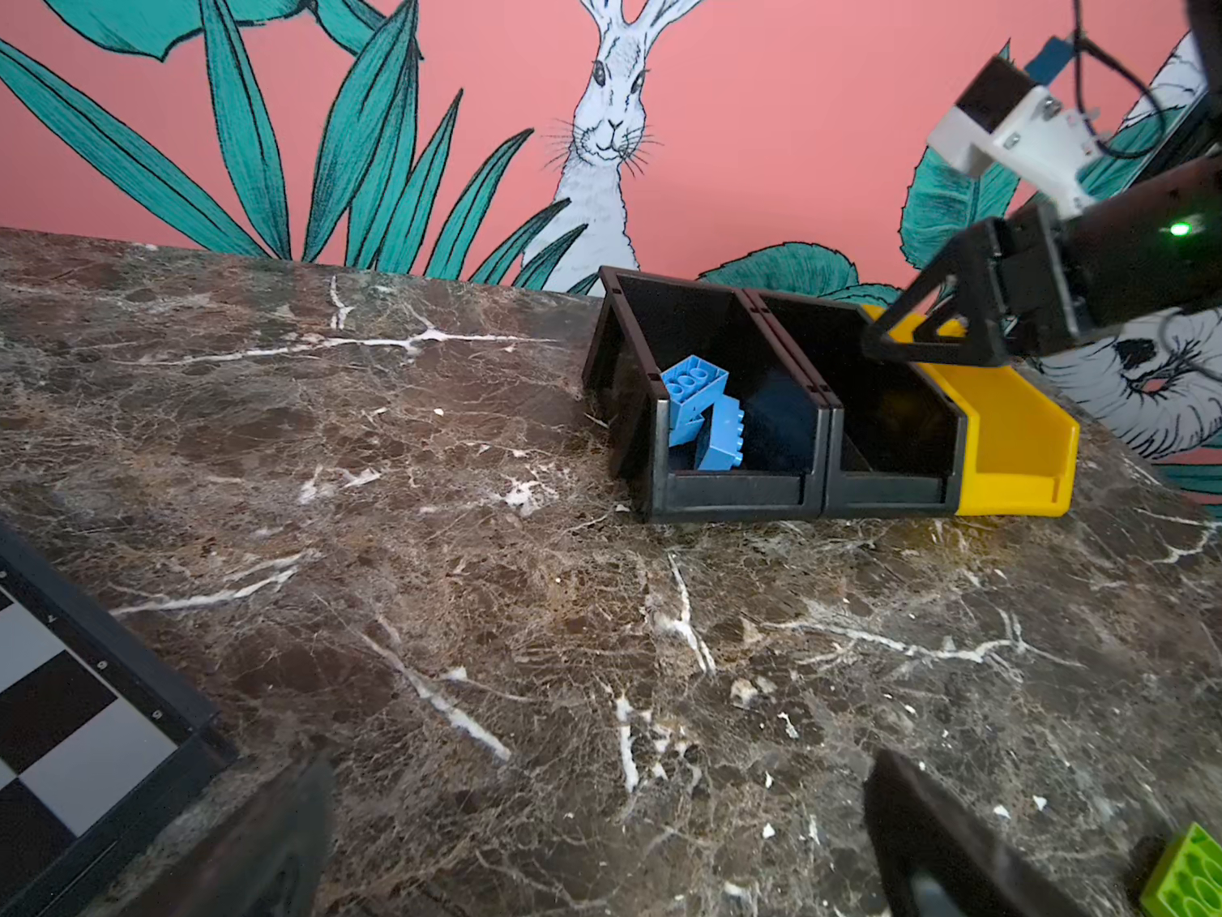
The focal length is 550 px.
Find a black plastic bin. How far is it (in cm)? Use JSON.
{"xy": [665, 319], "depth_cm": 42.5}
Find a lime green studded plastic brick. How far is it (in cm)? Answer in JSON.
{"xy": [1200, 897], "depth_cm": 25.8}
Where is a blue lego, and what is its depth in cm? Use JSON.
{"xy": [719, 447], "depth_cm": 36.1}
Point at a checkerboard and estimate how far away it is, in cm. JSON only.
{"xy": [1, 731], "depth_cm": 16.6}
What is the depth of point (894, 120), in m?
0.537
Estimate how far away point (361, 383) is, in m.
0.365
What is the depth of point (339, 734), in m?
0.221
